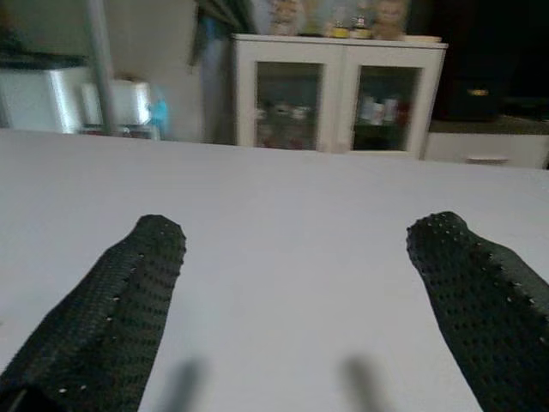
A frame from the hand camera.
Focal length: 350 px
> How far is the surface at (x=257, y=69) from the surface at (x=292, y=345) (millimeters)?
Just about 964 mm.
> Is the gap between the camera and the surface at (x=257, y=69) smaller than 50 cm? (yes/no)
no
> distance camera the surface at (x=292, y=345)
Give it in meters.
0.179 m.
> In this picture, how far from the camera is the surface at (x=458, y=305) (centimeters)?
8.2 cm from the camera.
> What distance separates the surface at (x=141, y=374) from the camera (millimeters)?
Roughly 73 mm from the viewpoint.
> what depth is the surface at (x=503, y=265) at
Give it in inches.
Its depth is about 2.8 in.
